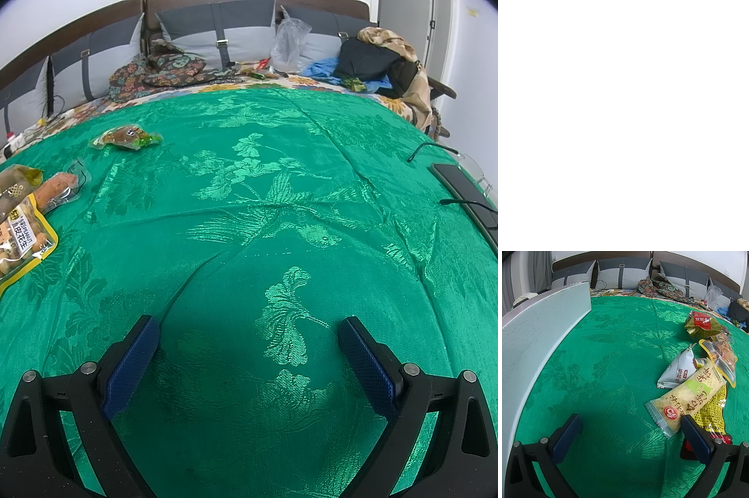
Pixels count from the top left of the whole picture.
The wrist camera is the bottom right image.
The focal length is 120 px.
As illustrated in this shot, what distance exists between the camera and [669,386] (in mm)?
134

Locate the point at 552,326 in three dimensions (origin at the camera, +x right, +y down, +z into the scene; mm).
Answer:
(-131, -88, 167)

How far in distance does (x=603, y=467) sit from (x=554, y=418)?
76 mm

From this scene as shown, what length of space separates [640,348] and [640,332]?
52 millimetres

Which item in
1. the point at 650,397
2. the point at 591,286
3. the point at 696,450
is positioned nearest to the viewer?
the point at 696,450

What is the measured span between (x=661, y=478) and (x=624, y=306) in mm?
414

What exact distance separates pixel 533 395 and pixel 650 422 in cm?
16.0

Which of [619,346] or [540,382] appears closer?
[540,382]

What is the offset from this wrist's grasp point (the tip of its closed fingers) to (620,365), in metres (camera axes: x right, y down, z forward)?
(-0.012, -0.055, 0.035)

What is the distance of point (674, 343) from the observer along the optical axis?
0.670ft

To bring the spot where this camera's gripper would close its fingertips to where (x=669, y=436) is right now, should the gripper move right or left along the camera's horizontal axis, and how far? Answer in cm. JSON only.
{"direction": "right", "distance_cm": 3.9}

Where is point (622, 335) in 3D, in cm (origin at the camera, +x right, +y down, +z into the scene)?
(-0.7, -7.5, 21.6)

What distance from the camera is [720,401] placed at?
0.348 ft

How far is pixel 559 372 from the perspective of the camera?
0.155 m

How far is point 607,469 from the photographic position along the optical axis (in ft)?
0.262

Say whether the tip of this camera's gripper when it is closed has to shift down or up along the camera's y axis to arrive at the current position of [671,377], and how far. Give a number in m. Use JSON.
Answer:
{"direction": "up", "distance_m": 0.039}

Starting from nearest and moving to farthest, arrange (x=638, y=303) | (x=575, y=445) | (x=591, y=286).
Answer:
1. (x=575, y=445)
2. (x=638, y=303)
3. (x=591, y=286)

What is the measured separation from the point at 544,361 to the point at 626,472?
7.69 inches

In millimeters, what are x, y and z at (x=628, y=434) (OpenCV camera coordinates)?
(2, 59, 104)

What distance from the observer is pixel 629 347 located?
0.625 ft

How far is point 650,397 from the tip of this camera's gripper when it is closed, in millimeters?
29

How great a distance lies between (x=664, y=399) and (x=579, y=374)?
11.4 cm

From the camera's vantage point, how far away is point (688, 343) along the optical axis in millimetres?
210

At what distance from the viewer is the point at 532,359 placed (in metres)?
0.134

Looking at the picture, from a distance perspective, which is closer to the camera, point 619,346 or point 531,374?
point 531,374

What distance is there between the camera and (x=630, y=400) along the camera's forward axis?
12.9 centimetres

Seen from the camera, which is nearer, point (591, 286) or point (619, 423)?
point (619, 423)
